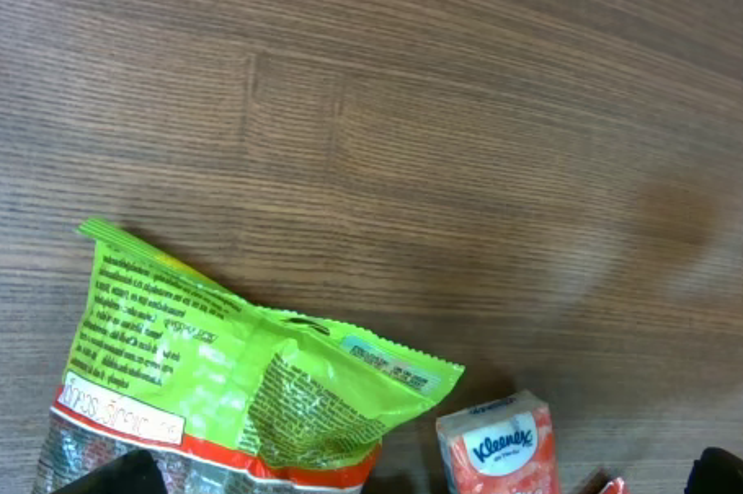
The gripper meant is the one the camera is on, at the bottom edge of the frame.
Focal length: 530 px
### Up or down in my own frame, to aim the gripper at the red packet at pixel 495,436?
It's down.

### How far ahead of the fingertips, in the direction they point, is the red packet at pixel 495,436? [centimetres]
Estimated 11.8 centimetres.

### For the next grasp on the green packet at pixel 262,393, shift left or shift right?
The answer is left.

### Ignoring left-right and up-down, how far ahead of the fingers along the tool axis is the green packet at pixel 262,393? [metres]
Approx. 0.081 metres.

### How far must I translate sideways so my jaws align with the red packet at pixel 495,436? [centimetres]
Maybe 3.1 centimetres right.

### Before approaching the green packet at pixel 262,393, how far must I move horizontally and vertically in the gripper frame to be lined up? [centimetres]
You'd move 5.8 centimetres left and 4.2 centimetres down.

